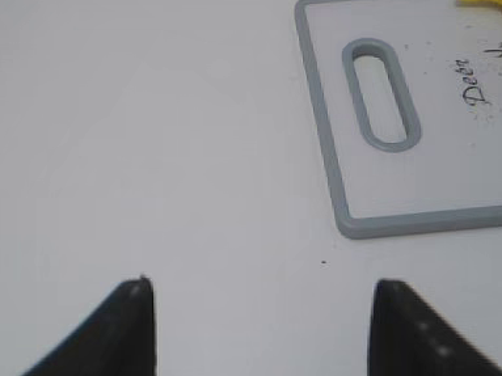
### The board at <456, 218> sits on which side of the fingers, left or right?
right

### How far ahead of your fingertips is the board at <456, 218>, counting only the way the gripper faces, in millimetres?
246

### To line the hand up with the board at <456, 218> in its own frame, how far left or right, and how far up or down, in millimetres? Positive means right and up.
[119, -95]

